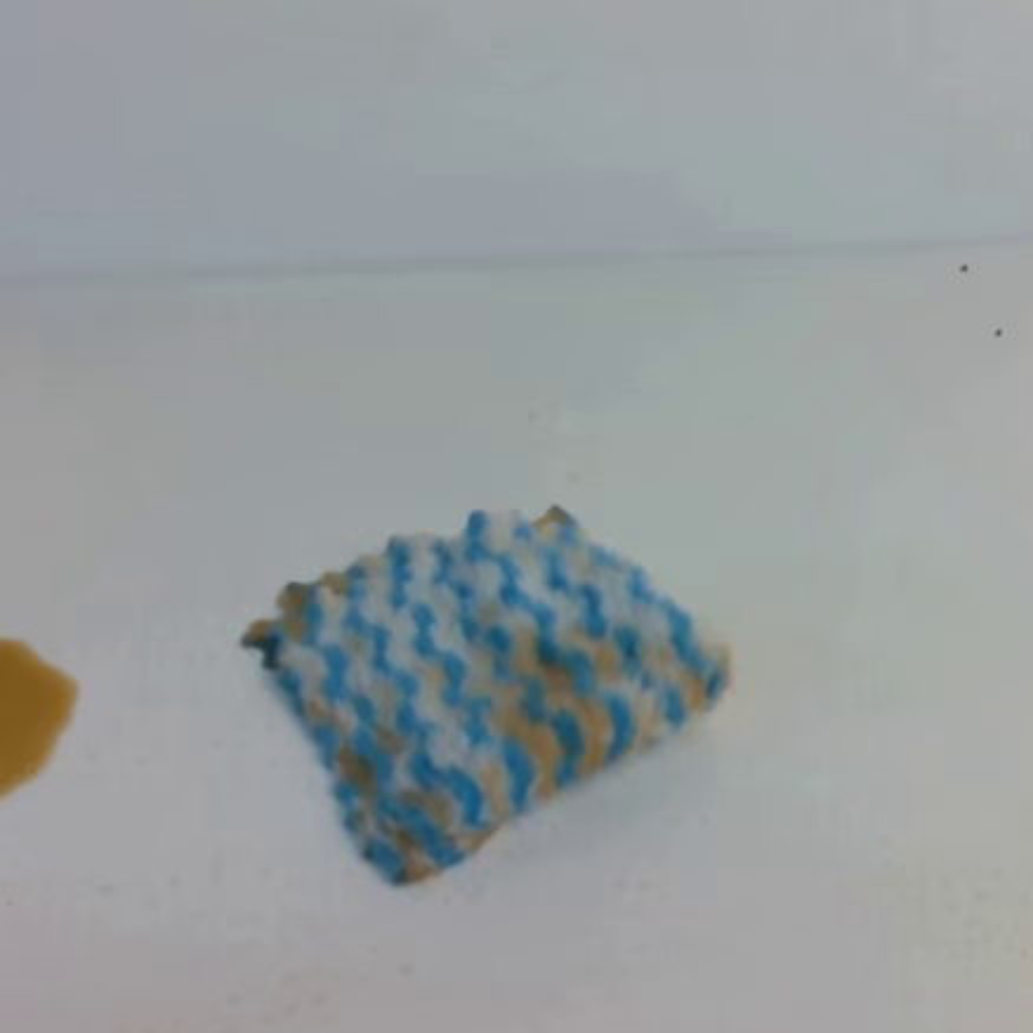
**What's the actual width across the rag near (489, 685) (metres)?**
0.094

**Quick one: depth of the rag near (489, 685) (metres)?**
0.349

